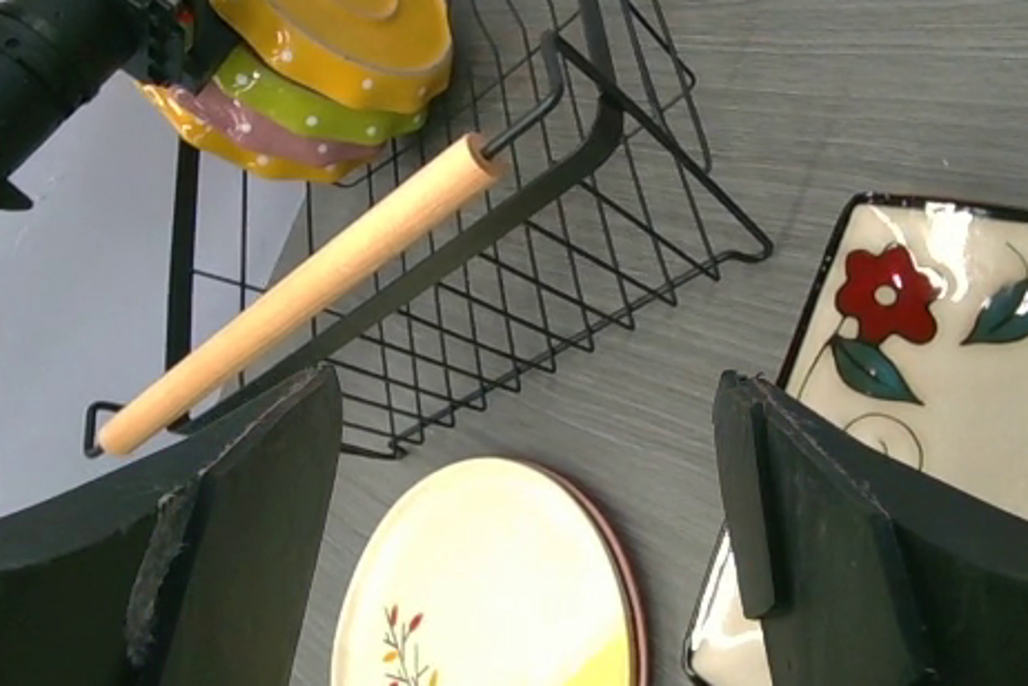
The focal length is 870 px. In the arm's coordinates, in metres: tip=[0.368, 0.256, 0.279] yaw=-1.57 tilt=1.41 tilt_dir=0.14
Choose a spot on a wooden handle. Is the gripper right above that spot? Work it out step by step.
Wooden handle: at (459, 172)
Going straight down, the gripper lands at: (977, 588)
Error right in the picture: about -0.074 m
Error up in the picture: about 0.108 m
Picture right, in the arm's axes = (cos(yaw), sin(yaw)) = (cos(-1.57), sin(-1.57)) = (0.001, -1.000)
Picture up, in the arm's axes = (-sin(yaw), cos(yaw)) = (1.000, 0.001)
Move = error right * picture right + error up * picture up = -0.074 * (0.001, -1.000) + 0.108 * (1.000, 0.001) = (0.108, 0.074) m
Goal = tip + move = (0.368, 0.256) + (0.108, 0.074) = (0.476, 0.330) m
Distance to move = sqrt(0.108^2 + 0.074^2) = 0.131 m
Lined up (within 0.02 m)? 0.131 >= 0.02, so no
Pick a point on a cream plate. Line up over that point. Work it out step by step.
Cream plate: at (488, 667)
Going straight down, the gripper lands at: (977, 588)
Error right in the picture: about -0.235 m
Error up in the picture: about -0.017 m
Picture right, in the arm's axes = (cos(yaw), sin(yaw)) = (cos(-1.57), sin(-1.57)) = (0.001, -1.000)
Picture up, in the arm's axes = (-sin(yaw), cos(yaw)) = (1.000, 0.001)
Move = error right * picture right + error up * picture up = -0.235 * (0.001, -1.000) + (-0.017) * (1.000, 0.001) = (-0.017, 0.235) m
Goal = tip + move = (0.368, 0.256) + (-0.017, 0.235) = (0.351, 0.491) m
Distance to move = sqrt((-0.017)^2 + 0.235^2) = 0.236 m
Already lined up (within 0.02 m)? 0.236 >= 0.02, so no
